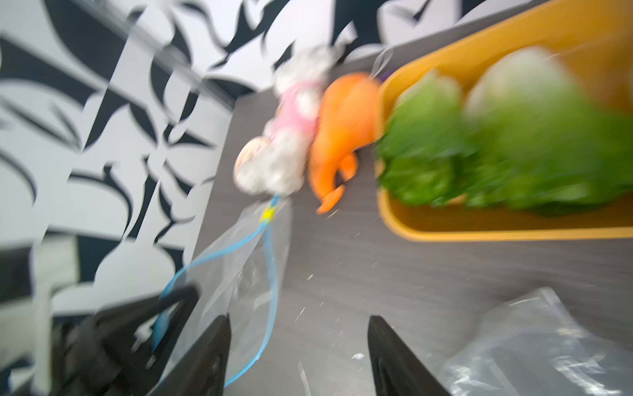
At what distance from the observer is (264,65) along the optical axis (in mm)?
584

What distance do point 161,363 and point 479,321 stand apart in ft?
1.13

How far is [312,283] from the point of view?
15.97 inches

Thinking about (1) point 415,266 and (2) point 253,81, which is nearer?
(1) point 415,266

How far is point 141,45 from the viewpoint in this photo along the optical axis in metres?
0.58

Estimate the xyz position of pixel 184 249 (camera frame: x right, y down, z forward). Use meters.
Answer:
(-0.370, 0.142, 0.685)

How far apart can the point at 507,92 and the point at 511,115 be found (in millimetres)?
31

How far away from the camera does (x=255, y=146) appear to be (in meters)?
0.54

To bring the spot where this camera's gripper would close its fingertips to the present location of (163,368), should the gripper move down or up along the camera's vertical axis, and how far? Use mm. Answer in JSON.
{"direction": "down", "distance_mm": 89}

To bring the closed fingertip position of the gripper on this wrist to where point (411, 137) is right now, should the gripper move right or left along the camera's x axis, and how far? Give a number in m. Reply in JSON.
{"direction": "right", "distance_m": 0.123}

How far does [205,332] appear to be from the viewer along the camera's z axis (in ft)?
0.27

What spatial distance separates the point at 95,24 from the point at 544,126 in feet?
2.71

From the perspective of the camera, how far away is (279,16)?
457mm

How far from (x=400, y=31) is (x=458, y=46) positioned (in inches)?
6.50

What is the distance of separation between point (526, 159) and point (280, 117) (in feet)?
1.16

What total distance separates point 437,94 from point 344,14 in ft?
0.93

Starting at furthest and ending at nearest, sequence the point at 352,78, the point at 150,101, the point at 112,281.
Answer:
1. the point at 150,101
2. the point at 112,281
3. the point at 352,78

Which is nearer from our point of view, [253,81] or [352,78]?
[352,78]

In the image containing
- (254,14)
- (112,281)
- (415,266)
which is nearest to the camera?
(415,266)

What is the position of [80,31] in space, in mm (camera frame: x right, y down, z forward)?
(-494, -347, 489)

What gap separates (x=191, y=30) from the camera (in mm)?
539

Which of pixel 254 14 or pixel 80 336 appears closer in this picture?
pixel 80 336

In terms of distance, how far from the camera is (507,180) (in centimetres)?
22.2

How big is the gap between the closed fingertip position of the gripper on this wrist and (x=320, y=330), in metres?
0.32

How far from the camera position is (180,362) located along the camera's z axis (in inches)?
2.70

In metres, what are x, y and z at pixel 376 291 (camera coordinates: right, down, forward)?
(0.110, 0.131, 0.340)

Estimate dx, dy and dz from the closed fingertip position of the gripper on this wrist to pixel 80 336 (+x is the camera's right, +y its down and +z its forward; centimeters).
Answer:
(-17.1, 4.6, 7.3)
